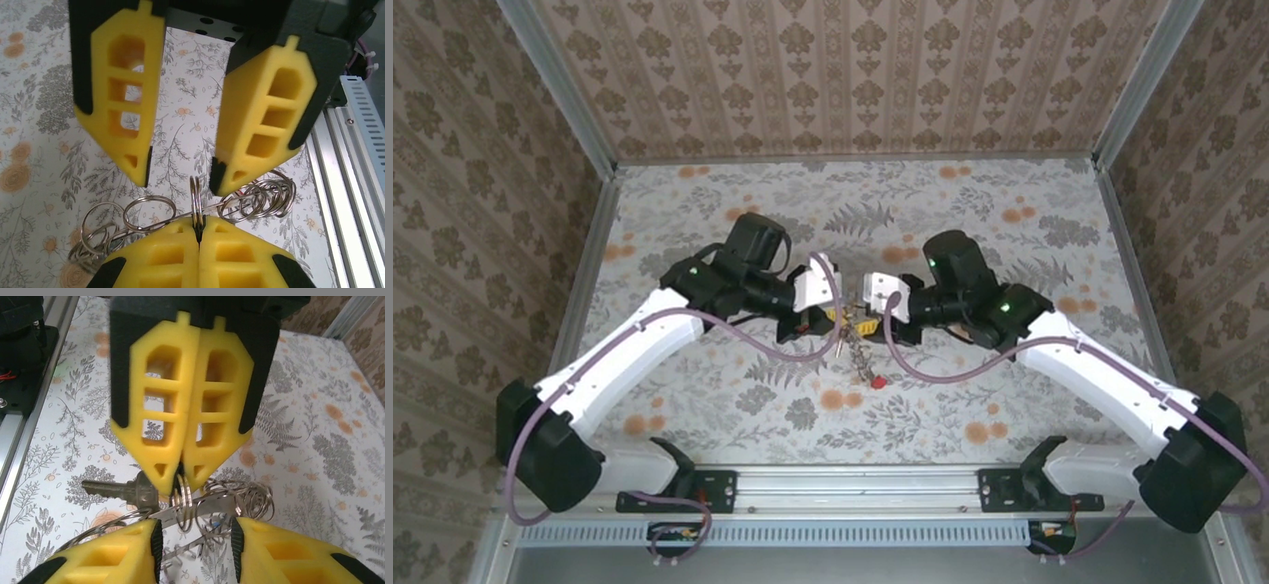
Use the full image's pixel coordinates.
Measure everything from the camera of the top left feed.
Compute the depth of the spot at pixel [371, 135] in camera coordinates. Use cm.
~36.1 cm.

As seen in the photo, which lies farther from the camera: the spot at pixel [335, 235] or the spot at pixel [228, 96]?
The spot at pixel [335, 235].

The spot at pixel [255, 60] is how far from the camera? Use cm.
~8.1 cm.

Depth estimate for the spot at pixel [44, 42], please. Use cm.
~47.1 cm.

